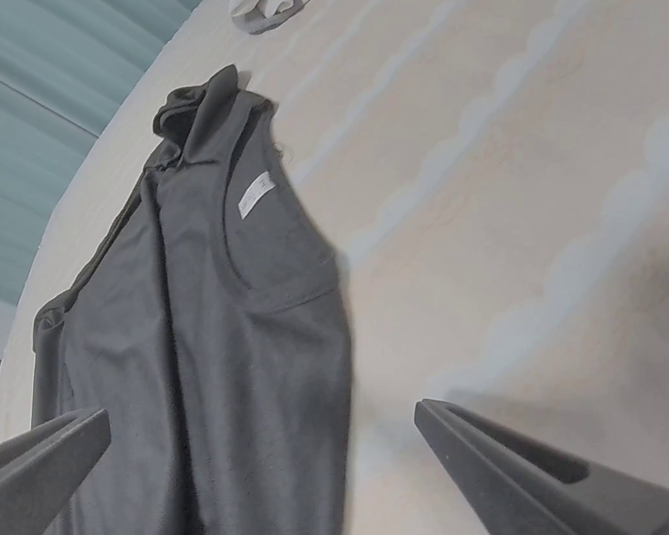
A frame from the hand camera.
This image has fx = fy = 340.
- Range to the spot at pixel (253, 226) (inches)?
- 8.3 inches
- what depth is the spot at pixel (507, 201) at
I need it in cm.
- 12.7 centimeters
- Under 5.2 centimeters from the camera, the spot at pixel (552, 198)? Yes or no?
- No
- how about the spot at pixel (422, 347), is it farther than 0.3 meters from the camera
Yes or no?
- No
